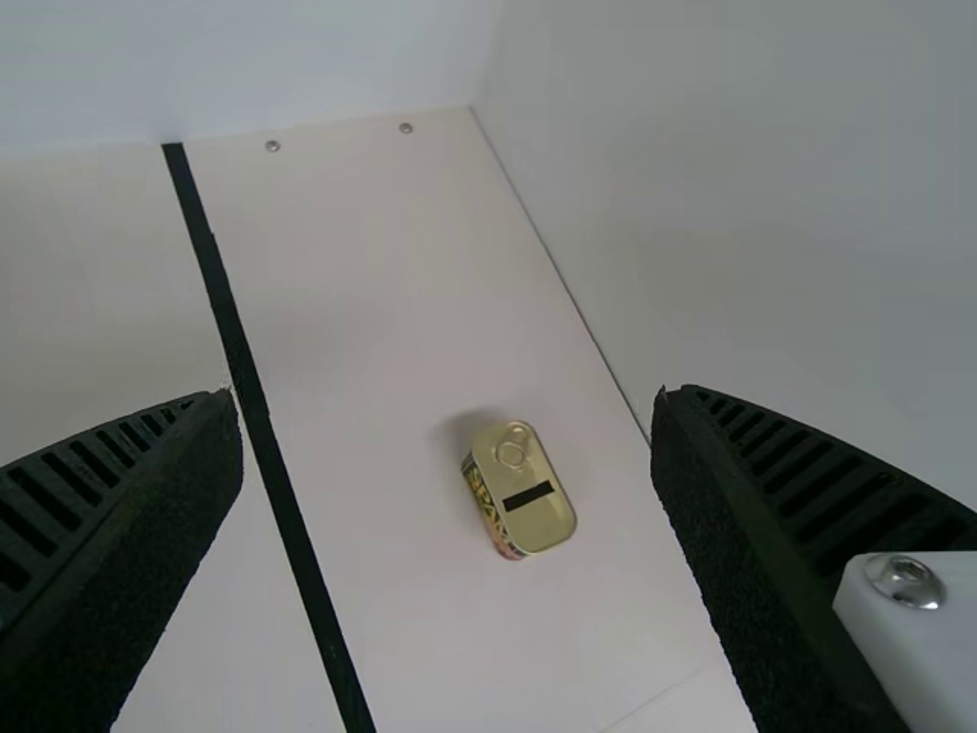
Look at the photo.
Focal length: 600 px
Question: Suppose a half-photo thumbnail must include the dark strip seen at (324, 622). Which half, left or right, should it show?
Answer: Left.

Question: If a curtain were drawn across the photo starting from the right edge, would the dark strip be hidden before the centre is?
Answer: No.

